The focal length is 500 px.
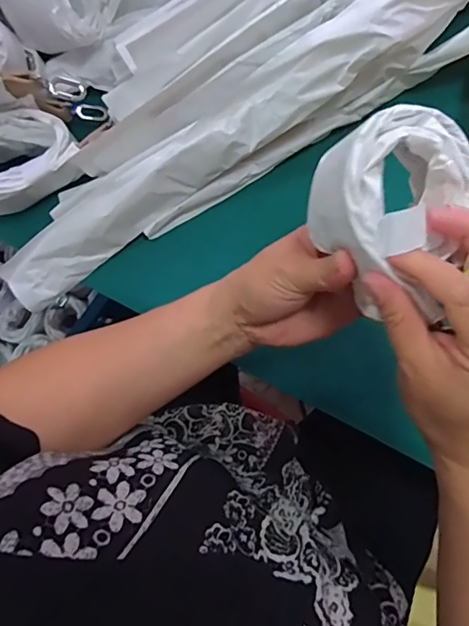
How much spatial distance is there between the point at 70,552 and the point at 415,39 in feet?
1.400

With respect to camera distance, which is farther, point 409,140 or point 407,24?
point 407,24

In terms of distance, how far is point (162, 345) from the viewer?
0.359 metres

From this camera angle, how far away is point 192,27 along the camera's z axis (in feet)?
1.233

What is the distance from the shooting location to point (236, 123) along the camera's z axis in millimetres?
403

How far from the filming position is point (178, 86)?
15.49 inches

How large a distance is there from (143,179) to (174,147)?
0.124 feet

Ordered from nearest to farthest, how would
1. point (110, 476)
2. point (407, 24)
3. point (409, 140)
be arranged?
1. point (409, 140)
2. point (110, 476)
3. point (407, 24)

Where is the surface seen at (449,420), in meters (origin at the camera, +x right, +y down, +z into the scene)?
(0.108, 0.051, 0.258)

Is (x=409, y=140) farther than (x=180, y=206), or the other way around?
(x=180, y=206)

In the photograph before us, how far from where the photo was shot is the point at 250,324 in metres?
0.335

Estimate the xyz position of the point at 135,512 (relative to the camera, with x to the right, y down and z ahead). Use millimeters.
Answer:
(-48, 95, 269)

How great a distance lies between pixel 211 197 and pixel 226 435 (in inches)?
9.18

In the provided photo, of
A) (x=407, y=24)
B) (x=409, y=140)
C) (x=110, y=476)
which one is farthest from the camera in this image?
(x=407, y=24)

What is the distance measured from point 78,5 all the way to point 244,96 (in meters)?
0.196

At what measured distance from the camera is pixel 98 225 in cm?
43.3

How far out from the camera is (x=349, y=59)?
0.379m

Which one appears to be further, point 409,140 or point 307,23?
point 307,23

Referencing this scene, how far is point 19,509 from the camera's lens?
23.4 centimetres

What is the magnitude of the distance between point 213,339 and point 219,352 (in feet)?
0.034

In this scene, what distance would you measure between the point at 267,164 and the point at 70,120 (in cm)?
19.1

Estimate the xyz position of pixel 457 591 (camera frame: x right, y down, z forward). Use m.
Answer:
(0.128, 0.154, 0.309)

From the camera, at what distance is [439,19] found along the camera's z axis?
1.282ft
